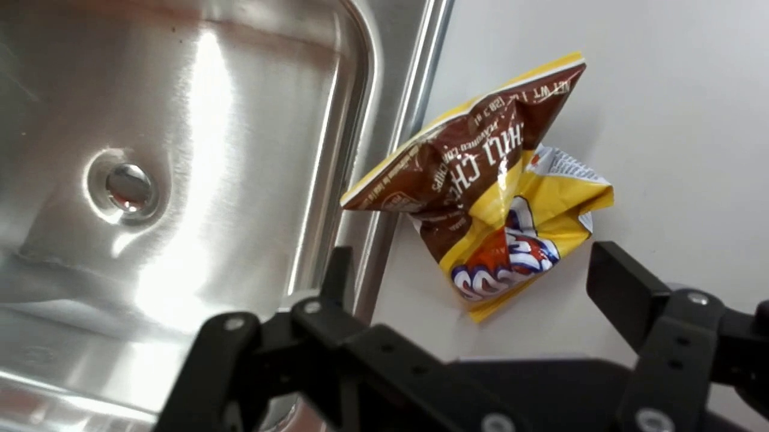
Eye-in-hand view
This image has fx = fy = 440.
Input: To touch the snack packet at x=497, y=195, would the camera have to travel farther than the drain is from it?
1: no 2: yes
Output: 1
Input: Splitting the picture with one vertical line so the drain and the snack packet at x=497, y=195 land on different sides, which side gets the drain: right or left?
1: right 2: left
Output: 2
Input: With image x growing to the right, if the target is the drain and the gripper is at the snack packet at x=497, y=195, is the error (target x minus gripper x) negative or positive?
1: negative 2: positive
Output: 1
Input: If I tell someone to run a cable straight from the camera to one object, which needs more cable, the drain or the snack packet at x=497, y=195?
1: the drain 2: the snack packet
Output: 1
